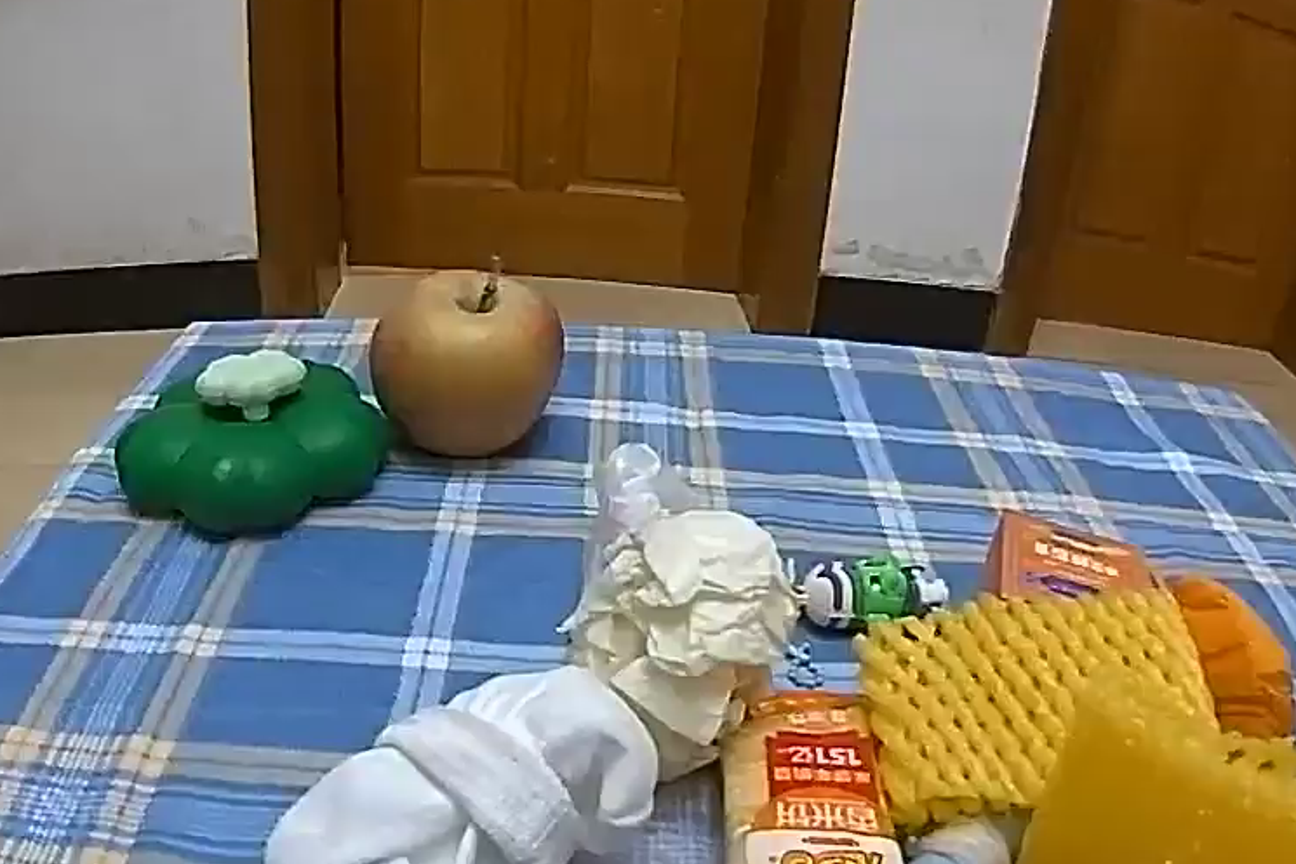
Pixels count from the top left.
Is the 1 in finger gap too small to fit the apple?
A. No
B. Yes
B. Yes
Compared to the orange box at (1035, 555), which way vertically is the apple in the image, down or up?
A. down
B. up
B. up
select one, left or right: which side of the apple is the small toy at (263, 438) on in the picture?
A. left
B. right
A. left
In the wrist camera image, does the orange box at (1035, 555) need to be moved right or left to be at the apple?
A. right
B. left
B. left
